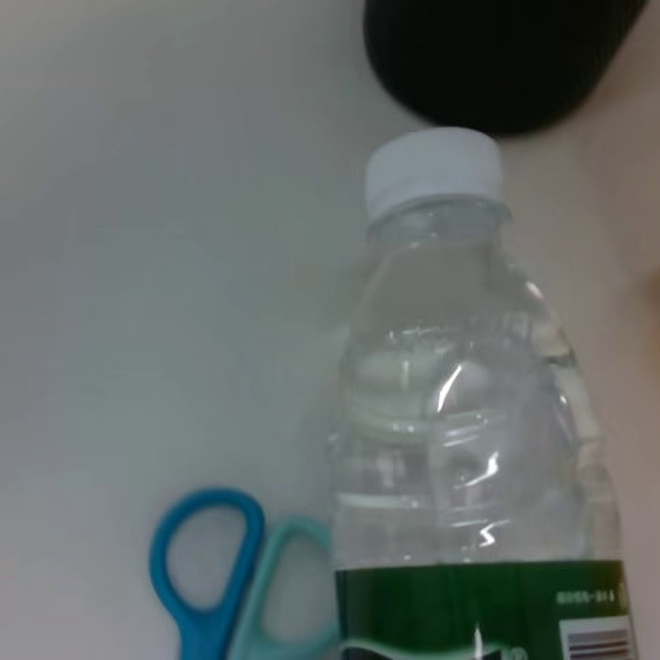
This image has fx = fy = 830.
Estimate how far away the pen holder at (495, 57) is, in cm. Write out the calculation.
Actual size ≈ 6.8 cm
Opposite edges: (373, 68), (605, 68)
Size in pixels = 605 − 373 = 232 px
Distance = focal length × actual size ÷ size in pixels = 830 × 6.8 ÷ 232 = 24.3 cm
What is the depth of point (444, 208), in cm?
18.8
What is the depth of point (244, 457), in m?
0.23
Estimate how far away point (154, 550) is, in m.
0.22
